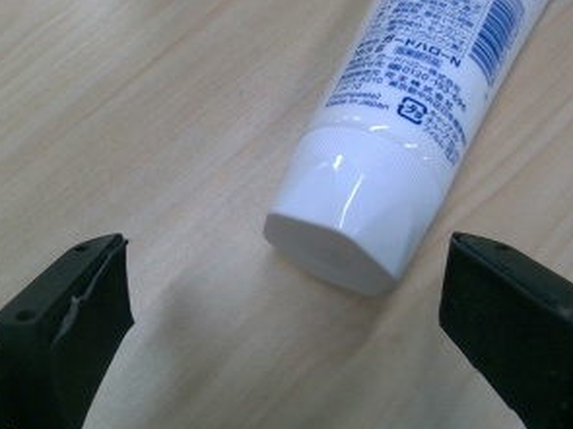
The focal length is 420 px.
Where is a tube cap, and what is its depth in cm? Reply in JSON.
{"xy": [354, 218], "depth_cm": 8.9}
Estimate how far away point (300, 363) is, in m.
0.123
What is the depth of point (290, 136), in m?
0.140
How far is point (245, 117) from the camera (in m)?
0.143
